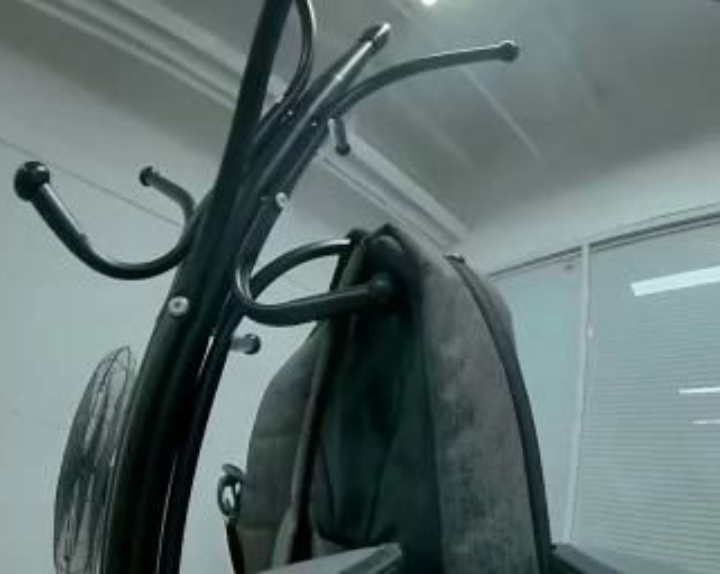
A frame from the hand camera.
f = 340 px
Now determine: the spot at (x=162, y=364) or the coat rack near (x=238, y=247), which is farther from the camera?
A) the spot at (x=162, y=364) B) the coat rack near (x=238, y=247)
B)

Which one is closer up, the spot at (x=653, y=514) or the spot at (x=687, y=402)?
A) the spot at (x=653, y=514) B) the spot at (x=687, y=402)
A)

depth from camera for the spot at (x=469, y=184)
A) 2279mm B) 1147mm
A)

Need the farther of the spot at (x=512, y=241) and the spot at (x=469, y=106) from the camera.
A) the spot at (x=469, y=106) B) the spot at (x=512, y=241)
A)

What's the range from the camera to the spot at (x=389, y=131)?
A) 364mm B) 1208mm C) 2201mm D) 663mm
C)

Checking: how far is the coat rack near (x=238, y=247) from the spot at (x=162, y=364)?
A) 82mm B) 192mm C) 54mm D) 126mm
A)

